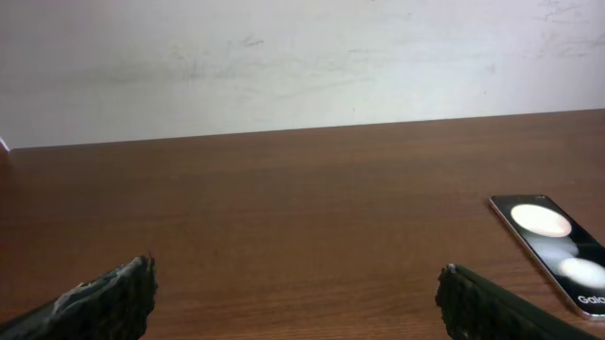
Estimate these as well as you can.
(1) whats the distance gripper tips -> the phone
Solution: about 34.5 centimetres
